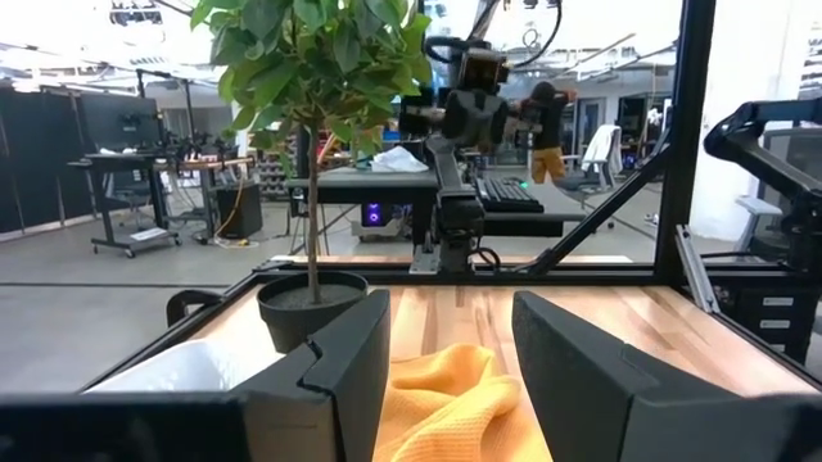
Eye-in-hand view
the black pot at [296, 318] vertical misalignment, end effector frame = down by 7.1 inches
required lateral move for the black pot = left
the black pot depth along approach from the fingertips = 11.3 inches
